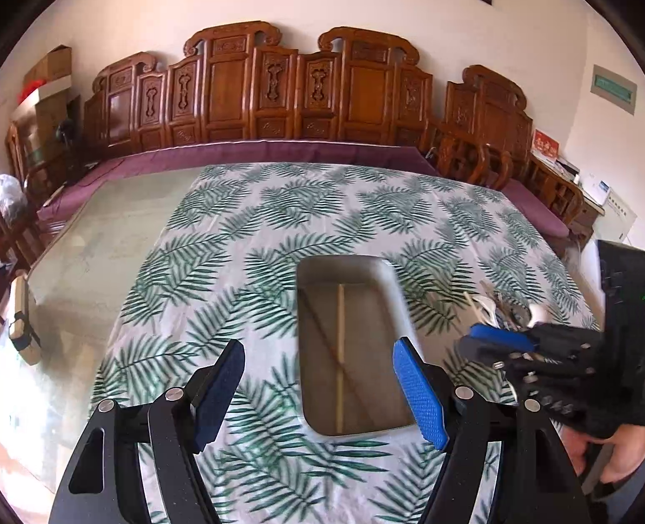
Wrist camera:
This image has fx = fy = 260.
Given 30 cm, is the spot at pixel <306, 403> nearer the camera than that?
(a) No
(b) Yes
(b) Yes
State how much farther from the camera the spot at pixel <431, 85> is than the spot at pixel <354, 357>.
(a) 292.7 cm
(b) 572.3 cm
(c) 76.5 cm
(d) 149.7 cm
(c) 76.5 cm
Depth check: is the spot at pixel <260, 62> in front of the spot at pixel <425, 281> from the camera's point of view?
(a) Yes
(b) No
(b) No
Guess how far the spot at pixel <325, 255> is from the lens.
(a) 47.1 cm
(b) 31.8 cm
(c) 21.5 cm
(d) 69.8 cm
(b) 31.8 cm
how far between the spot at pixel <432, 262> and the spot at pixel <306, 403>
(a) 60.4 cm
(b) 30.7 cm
(b) 30.7 cm
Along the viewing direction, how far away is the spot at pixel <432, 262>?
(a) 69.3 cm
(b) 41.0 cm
(b) 41.0 cm
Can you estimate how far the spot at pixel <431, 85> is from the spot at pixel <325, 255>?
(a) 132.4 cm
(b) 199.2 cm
(a) 132.4 cm
